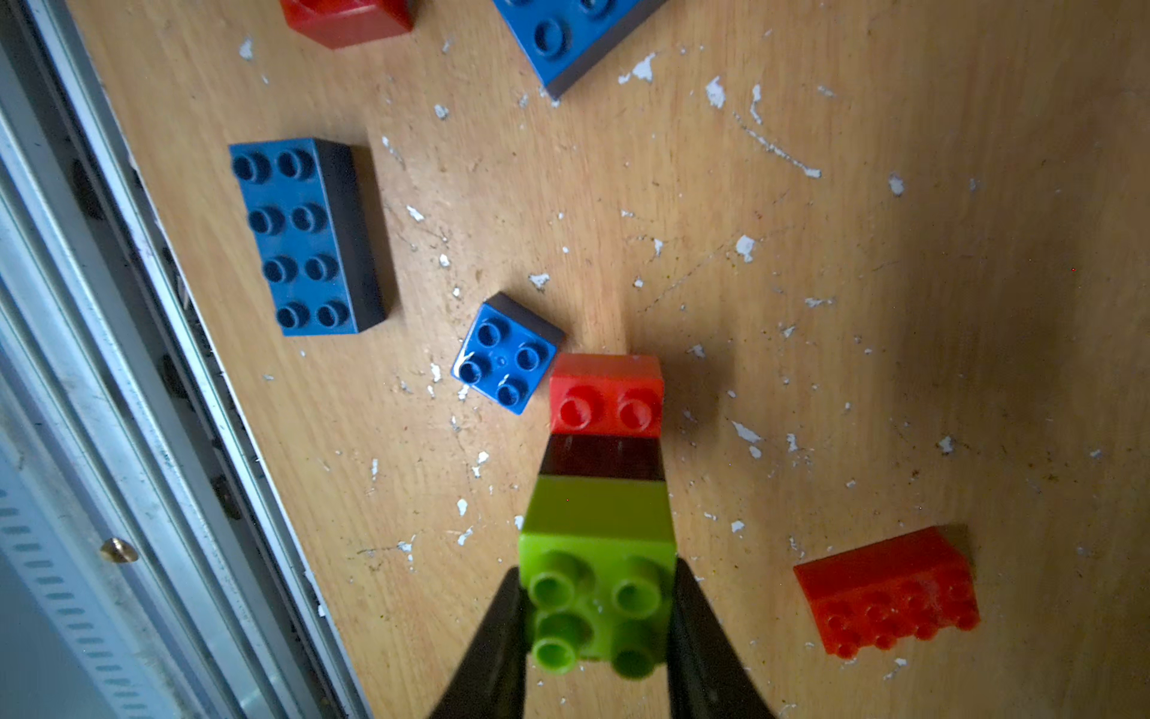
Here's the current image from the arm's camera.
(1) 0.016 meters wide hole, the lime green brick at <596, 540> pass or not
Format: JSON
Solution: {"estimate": false}
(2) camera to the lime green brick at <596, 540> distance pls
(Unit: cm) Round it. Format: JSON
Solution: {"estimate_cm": 8}
